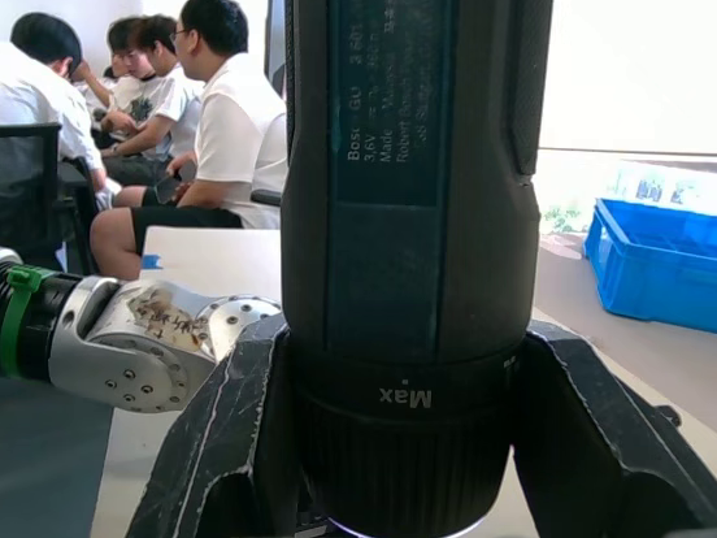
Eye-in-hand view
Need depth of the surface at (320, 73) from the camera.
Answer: 6.4cm
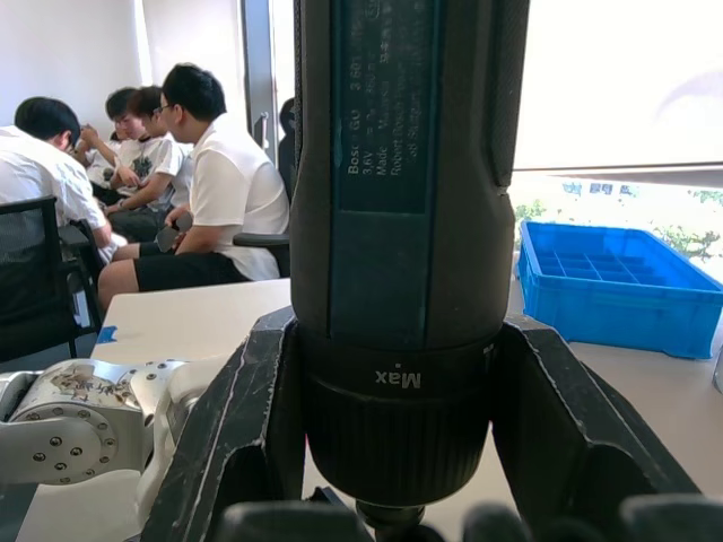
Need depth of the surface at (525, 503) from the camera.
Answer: 7.1cm
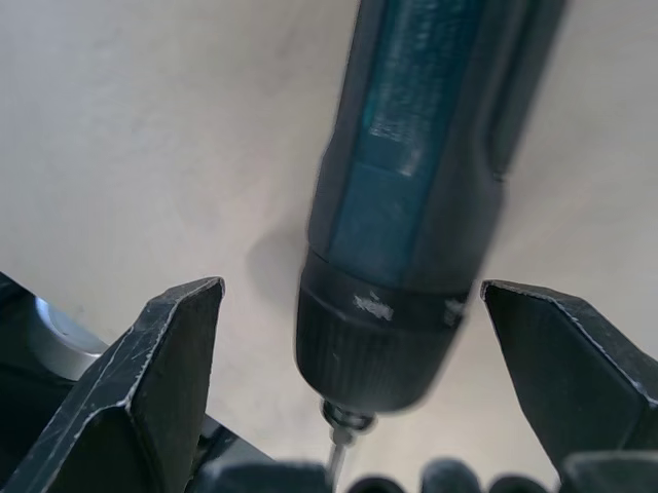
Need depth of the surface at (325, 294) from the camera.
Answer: 8.7cm
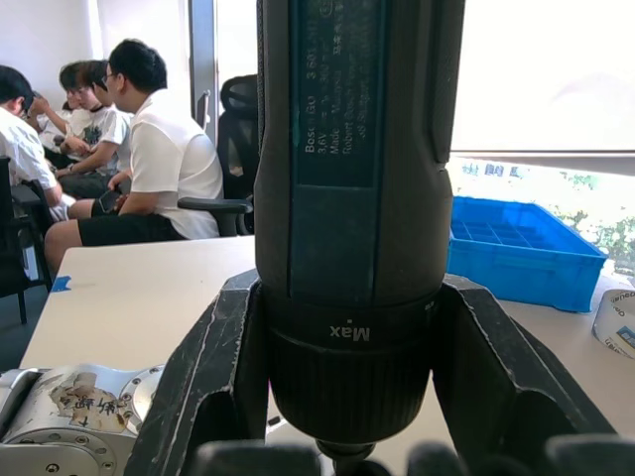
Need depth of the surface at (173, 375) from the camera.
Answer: 6.0cm
